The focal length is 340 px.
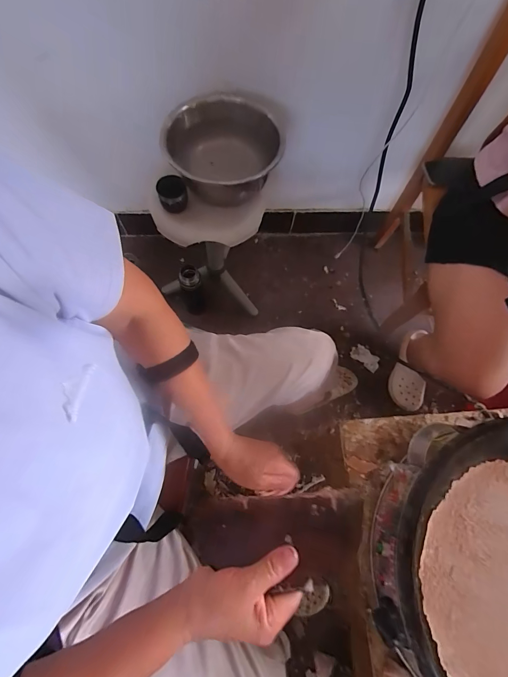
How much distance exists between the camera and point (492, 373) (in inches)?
23.12

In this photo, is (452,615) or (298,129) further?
(298,129)

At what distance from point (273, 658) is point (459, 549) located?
1.005ft

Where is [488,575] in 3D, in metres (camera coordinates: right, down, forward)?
(0.262, 0.264, 0.374)

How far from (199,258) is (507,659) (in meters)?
1.084

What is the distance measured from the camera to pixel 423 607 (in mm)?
362

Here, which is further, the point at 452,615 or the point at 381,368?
the point at 381,368

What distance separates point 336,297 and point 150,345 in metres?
0.880

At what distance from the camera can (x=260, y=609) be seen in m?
0.291

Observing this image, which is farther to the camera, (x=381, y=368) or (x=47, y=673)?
(x=381, y=368)

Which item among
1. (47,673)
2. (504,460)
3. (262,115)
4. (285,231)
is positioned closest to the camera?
(47,673)

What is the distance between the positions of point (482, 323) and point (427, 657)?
505mm

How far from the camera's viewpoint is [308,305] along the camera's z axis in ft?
3.798

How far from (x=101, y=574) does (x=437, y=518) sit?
1.324 ft

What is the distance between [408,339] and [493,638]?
789 millimetres

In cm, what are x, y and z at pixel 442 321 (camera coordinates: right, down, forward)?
(37.9, -3.4, 67.2)

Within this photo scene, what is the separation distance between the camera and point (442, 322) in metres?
0.672

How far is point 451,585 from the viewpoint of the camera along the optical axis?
370mm

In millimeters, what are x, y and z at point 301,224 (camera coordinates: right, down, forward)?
(173, -414, 1219)

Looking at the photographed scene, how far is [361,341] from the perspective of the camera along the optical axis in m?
1.091

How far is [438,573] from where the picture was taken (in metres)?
0.374

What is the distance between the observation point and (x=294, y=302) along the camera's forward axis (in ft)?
3.841

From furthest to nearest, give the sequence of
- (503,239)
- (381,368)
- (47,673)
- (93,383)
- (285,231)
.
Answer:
(285,231) → (381,368) → (503,239) → (47,673) → (93,383)
